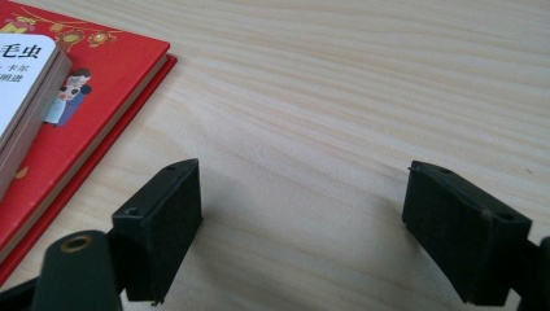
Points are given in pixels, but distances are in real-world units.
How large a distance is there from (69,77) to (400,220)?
0.485ft

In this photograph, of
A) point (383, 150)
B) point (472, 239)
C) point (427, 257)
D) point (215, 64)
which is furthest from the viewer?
point (215, 64)

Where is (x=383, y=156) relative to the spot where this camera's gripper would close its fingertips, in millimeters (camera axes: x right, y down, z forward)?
(36, -8, 3)

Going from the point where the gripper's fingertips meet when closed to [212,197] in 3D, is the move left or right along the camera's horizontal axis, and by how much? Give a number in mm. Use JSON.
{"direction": "left", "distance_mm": 32}

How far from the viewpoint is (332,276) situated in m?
0.09

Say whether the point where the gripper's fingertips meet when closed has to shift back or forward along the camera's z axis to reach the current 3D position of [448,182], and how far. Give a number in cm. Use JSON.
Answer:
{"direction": "back", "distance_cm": 3.9}

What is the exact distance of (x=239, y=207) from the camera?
0.10 metres

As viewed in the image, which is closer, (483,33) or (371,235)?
(371,235)

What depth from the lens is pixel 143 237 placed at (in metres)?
0.06

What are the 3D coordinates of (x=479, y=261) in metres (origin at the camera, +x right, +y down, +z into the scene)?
(0.046, 0.023, 0.062)

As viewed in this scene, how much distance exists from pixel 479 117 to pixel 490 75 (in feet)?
0.10

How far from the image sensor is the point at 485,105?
12.8 cm

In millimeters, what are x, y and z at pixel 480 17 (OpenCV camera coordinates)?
(119, -80, 160)

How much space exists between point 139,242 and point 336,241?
0.212ft

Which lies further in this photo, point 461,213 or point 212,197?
point 212,197

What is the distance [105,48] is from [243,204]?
0.10 m

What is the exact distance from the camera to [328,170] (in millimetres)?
112

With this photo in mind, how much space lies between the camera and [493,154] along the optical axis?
116 millimetres

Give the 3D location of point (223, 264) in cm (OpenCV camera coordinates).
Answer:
(-1.7, 3.7, 9.4)

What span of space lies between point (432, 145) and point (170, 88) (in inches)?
4.73

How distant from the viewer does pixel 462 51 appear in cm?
14.7

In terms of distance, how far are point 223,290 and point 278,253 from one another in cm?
2.1

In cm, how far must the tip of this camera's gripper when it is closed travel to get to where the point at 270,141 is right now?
1.9

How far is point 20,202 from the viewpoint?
9.4 cm

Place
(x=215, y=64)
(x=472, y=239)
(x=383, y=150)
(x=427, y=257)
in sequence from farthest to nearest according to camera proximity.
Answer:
(x=215, y=64) → (x=383, y=150) → (x=427, y=257) → (x=472, y=239)

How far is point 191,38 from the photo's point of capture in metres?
0.15

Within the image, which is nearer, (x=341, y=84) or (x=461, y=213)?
(x=461, y=213)
